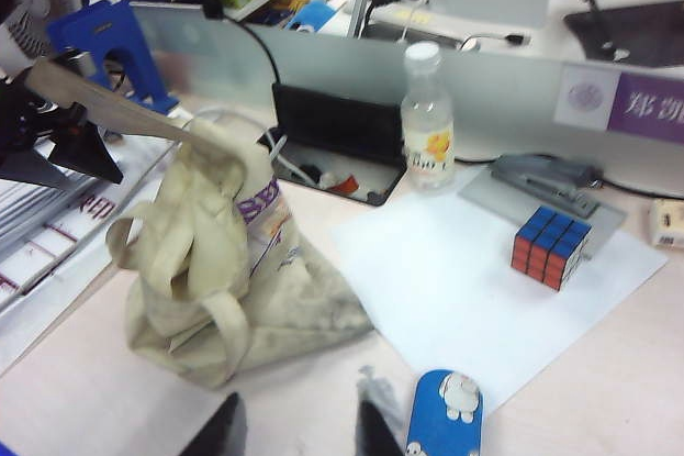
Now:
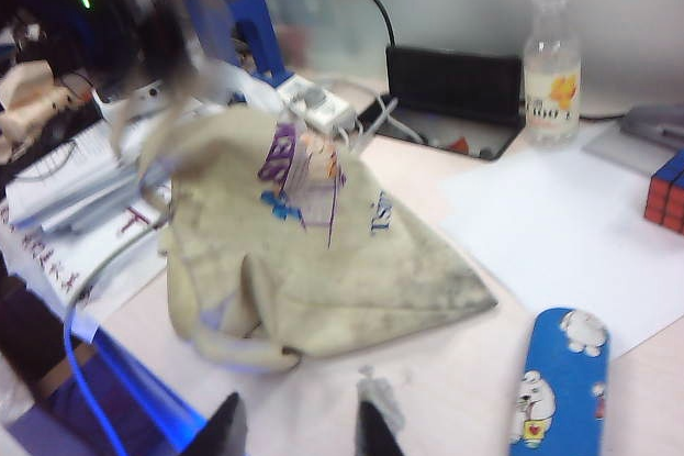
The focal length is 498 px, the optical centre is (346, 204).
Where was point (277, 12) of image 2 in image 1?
[154, 39]
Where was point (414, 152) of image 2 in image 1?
[306, 194]
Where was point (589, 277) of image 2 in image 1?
[464, 331]
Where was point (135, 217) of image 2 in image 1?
[1, 283]
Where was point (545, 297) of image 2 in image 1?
[427, 354]
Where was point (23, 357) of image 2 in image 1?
out of view
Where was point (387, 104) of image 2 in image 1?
[276, 142]
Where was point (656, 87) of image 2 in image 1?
[519, 137]
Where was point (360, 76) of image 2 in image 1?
[248, 107]
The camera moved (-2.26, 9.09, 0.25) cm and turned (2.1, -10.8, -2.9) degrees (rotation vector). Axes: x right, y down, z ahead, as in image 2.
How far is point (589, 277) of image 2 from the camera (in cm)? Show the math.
Match in image 1: (464, 331)
Lens distortion: small
With the camera's turn undone = (464, 331) rotated by (-2.1, 10.8, 2.9) degrees = (563, 368)
Shift in y = 368 - 277 = 91 px
Pixels from centre = 368 - 204 = 164 px
Depth = (focal length × move down - pixels from centre × move ahead) / shift = (498 × 9.09 - 164 × 0.25) / 91 = (4526.82 - 41) / 91 = 4485.82 / 91 = 49.3 cm
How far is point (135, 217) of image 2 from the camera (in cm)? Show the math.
Match in image 1: (1, 283)
Lens distortion: small
With the camera's turn undone = (1, 283) rotated by (-2.1, 10.8, 2.9) degrees = (120, 279)
Shift in y = 279 - 217 = 62 px
Pixels from centre = 279 - 204 = 75 px
Depth = (focal length × move down - pixels from centre × move ahead) / shift = (498 × 9.09 - 75 × 0.25) / 62 = (4526.82 - 18.75) / 62 = 4508.07 / 62 = 72.7 cm
